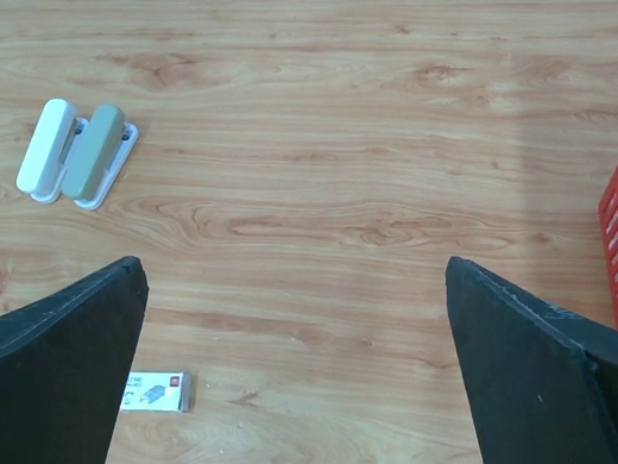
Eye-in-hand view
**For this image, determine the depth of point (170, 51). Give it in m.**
around 0.601 metres

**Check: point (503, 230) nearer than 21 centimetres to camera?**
no

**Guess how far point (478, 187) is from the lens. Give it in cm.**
around 48.4 centimetres

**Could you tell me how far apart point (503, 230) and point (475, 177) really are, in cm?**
around 5.8 centimetres

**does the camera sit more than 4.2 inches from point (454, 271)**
yes

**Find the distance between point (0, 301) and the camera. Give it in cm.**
around 49.5 centimetres

